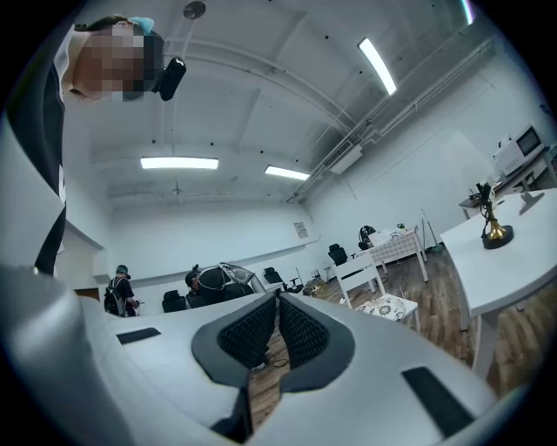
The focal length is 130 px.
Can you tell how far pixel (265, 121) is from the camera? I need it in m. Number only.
2.10

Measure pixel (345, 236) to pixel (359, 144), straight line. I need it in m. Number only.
2.59

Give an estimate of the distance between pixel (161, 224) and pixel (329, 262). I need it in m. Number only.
4.90

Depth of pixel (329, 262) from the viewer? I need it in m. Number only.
4.29

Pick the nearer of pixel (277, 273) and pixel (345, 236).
pixel (277, 273)

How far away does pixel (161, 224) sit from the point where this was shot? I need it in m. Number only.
2.31

